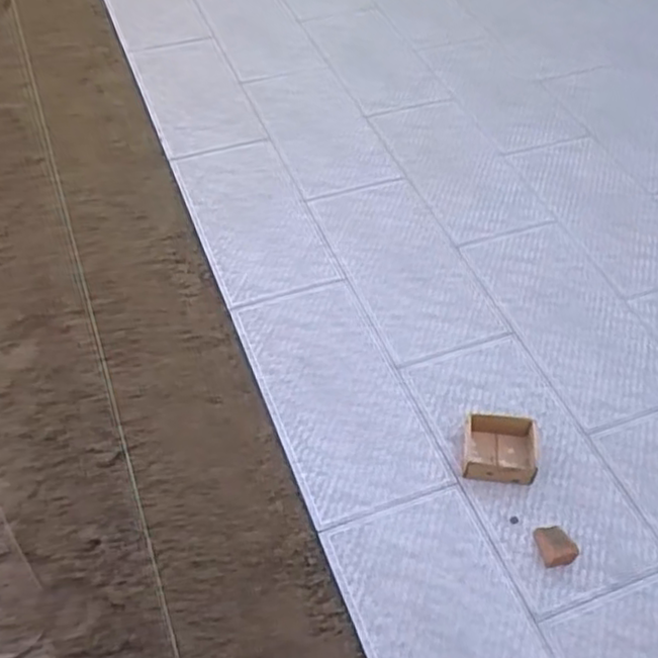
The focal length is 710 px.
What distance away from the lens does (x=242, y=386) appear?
1.54 meters

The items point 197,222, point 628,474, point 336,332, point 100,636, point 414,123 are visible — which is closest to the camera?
point 100,636

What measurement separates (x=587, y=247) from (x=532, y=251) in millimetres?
158

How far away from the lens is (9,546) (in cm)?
141.9

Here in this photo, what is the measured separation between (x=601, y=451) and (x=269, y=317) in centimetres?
78.1

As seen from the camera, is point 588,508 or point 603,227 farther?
point 603,227

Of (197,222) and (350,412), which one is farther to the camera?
(197,222)

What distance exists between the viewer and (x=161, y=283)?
1720mm

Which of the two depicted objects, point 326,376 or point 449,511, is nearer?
point 449,511

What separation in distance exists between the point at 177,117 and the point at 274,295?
0.72 meters

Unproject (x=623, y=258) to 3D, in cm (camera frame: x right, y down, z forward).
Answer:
(75.0, -17.9, 182.3)

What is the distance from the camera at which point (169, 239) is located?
1.81 meters

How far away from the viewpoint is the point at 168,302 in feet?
5.51

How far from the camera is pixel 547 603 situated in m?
1.25

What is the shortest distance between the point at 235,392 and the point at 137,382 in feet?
0.69

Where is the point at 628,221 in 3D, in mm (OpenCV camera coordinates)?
(798, -284, 1913)

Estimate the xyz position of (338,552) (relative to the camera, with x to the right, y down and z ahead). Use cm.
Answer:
(1.7, 41.5, 130.1)

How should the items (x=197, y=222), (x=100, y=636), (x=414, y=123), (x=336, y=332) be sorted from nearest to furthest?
(x=100, y=636), (x=336, y=332), (x=197, y=222), (x=414, y=123)

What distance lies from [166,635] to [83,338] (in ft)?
2.23

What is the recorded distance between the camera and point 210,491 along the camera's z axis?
4.492 feet

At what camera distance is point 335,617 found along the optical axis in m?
1.24

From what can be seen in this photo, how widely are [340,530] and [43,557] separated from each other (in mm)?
578

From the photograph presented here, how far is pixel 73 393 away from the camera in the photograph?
151.6 cm
